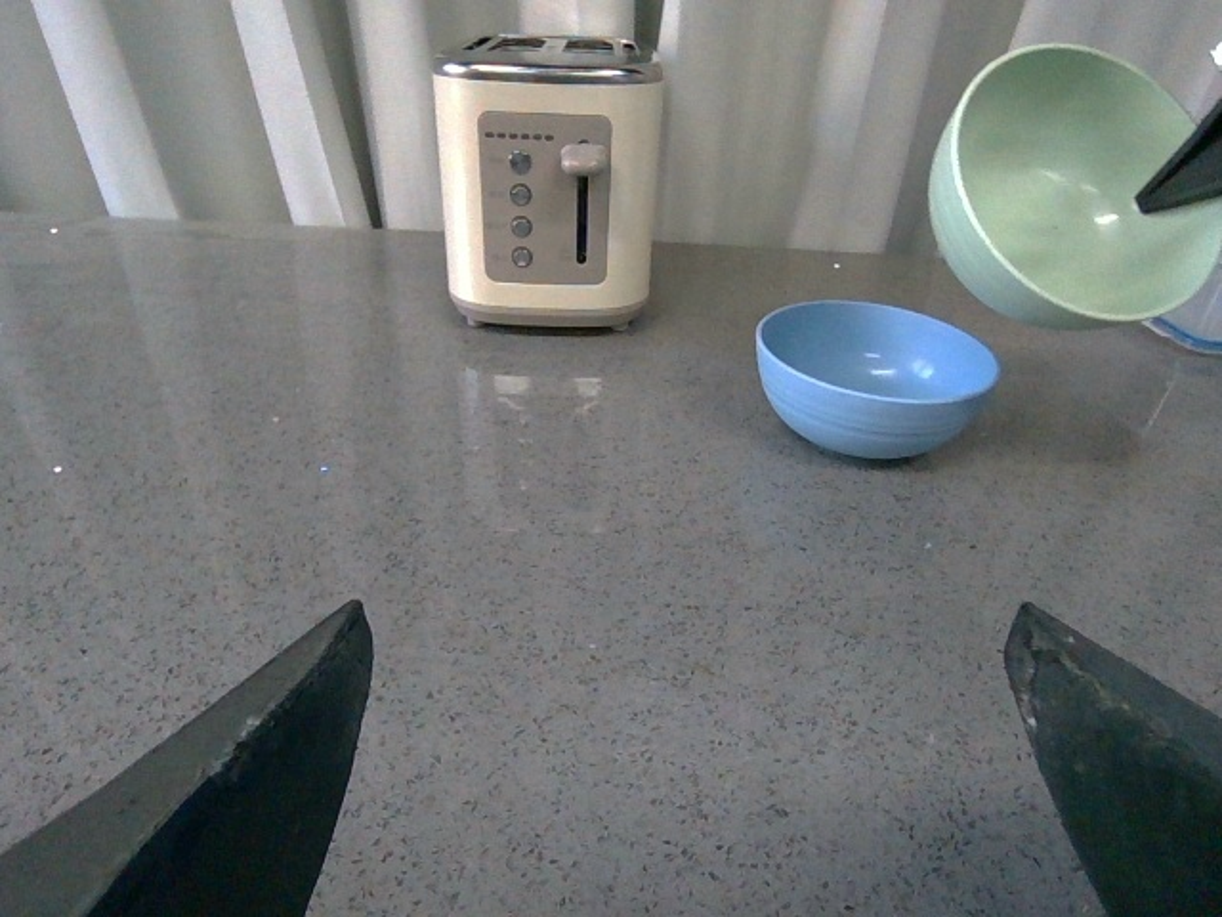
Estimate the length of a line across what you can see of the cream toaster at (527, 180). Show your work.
True span: about 14.2 cm
Edges: (442, 178), (656, 184)
Span in the image = sqrt((656 - 442)^2 + (184 - 178)^2) = 214 px
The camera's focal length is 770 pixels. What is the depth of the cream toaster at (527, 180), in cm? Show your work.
Distance from the camera = focal length * true span / span in the image = 770 * 14.2 / 214 = 51.1 cm
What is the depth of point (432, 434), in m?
0.441
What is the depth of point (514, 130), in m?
0.476
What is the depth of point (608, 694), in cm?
28.6
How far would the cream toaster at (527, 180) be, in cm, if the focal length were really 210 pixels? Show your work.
Distance from the camera = focal length * true span / span in the image = 210 * 14.2 / 214 = 13.9 cm
